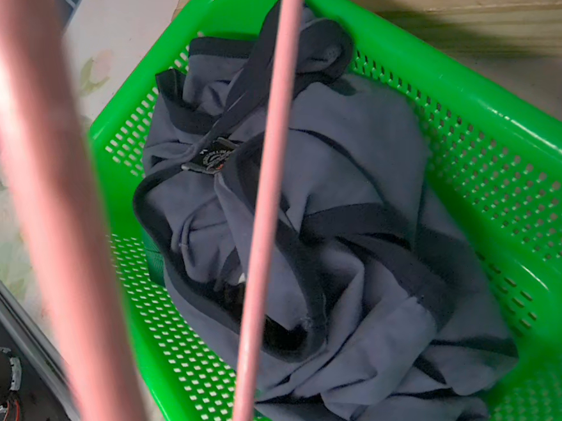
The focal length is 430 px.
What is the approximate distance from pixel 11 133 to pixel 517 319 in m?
0.334

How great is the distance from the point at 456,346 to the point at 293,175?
0.133 m

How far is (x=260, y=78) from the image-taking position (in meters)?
0.323

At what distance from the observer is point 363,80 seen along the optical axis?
0.314 meters

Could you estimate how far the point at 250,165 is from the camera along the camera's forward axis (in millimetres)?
286

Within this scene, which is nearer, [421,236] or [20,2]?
[20,2]

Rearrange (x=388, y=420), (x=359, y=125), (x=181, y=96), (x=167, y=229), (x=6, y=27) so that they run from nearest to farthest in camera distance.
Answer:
(x=6, y=27) < (x=388, y=420) < (x=359, y=125) < (x=167, y=229) < (x=181, y=96)

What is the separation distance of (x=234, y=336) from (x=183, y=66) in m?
0.227

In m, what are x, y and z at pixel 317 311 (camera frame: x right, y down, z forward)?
(0.019, 0.055, 0.257)

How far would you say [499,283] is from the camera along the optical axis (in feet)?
1.071

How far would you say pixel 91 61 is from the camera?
0.554m

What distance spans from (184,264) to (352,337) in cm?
11.9

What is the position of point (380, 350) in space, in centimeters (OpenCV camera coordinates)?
(5.2, 7.3, 25.4)

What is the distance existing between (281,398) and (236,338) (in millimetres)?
45

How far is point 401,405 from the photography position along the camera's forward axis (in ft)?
0.845

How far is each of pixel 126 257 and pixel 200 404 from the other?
0.143 metres

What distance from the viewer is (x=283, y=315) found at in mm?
273

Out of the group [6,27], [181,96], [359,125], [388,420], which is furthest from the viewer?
[181,96]

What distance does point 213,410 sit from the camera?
0.288 meters

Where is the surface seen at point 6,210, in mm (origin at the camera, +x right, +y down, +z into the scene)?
(-377, -2, 530)

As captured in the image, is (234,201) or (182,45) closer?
(234,201)

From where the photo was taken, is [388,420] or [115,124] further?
[115,124]

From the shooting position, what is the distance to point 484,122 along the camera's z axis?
274 millimetres
